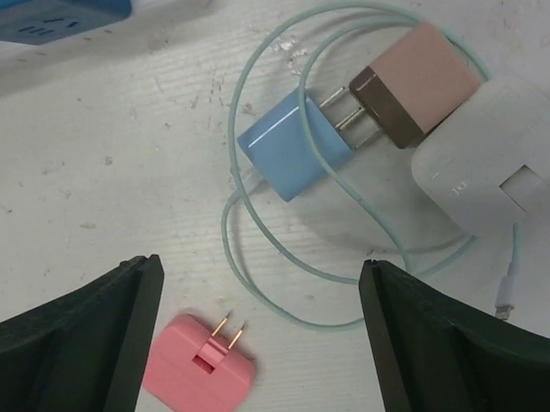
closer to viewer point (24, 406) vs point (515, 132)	point (24, 406)
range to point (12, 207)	0.275 m
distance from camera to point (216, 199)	0.251 m
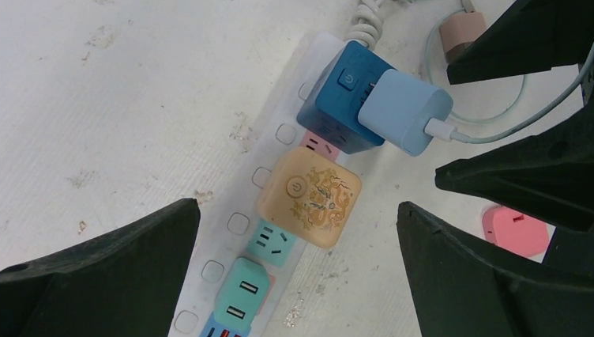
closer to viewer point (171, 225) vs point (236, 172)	point (171, 225)
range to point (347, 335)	0.317 m
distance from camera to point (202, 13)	0.315 m
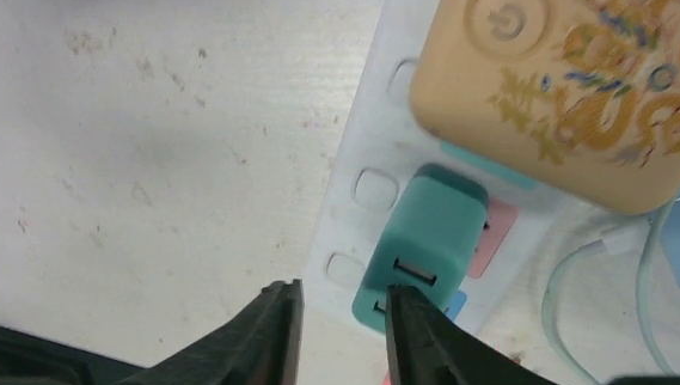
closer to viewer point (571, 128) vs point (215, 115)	point (571, 128)
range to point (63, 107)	0.271 m
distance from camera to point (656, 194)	0.097 m
